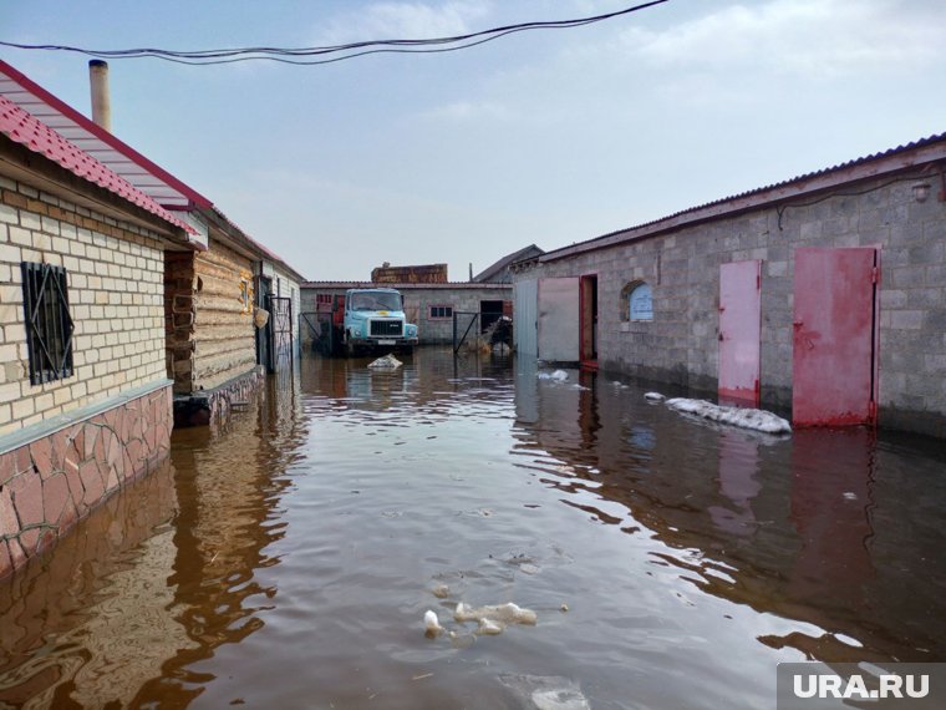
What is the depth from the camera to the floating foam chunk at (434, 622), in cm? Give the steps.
Edges: (425, 611), (438, 636)
Physical span across the line of sight ~ 13.8 cm
Span in pixels = sqrt((438 - 425)**2 + (636 - 611)**2) = 28 px
Focal length ~ 640 px
Distance from the camera = focal length * physical span / span in pixels = 640 * 13.8 / 28 = 315.4 cm
